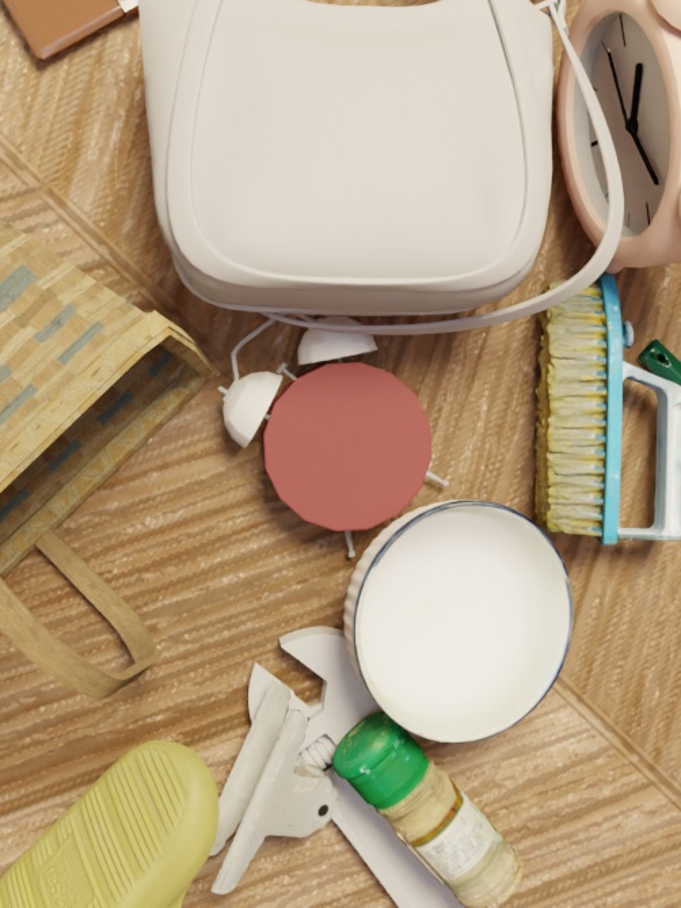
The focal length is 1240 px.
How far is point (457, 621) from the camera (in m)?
0.594
